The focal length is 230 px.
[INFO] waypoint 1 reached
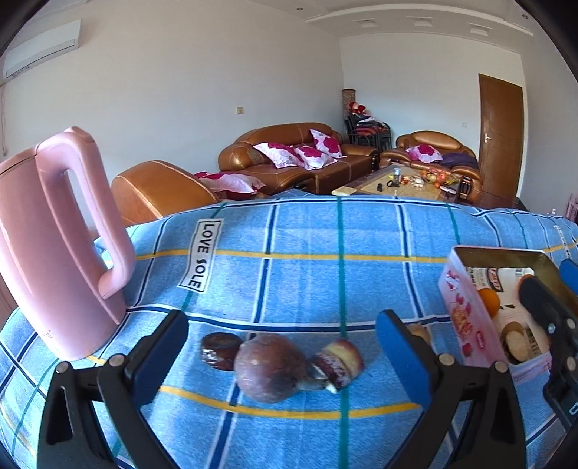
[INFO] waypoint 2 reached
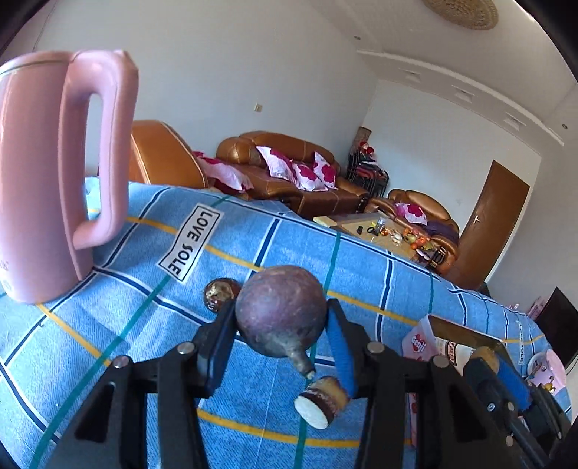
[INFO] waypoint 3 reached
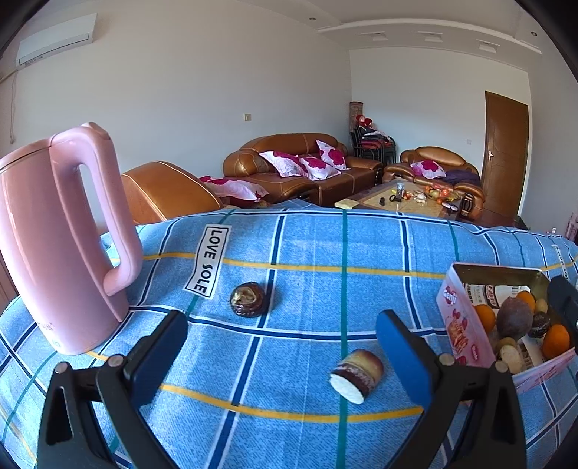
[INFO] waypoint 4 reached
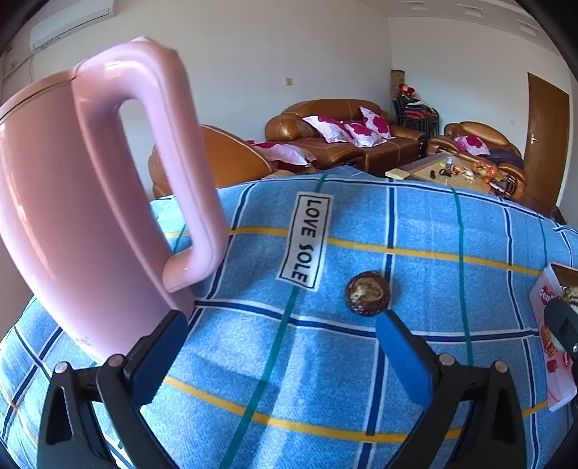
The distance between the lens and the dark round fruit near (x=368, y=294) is 6 inches.
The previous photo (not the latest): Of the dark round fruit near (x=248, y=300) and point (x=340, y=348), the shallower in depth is point (x=340, y=348).
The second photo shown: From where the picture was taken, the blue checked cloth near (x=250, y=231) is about 10 inches away.
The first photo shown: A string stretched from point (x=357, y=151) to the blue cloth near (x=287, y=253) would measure 128 inches.
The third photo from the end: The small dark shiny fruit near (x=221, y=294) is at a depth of 7 inches.
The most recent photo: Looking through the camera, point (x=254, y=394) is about 5 inches away.
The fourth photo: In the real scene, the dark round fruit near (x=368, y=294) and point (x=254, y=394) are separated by 4 inches, point to point.
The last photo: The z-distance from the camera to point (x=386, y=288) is 6 inches.
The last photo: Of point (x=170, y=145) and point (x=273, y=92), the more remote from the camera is point (x=273, y=92).
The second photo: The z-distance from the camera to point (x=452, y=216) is 129 inches.
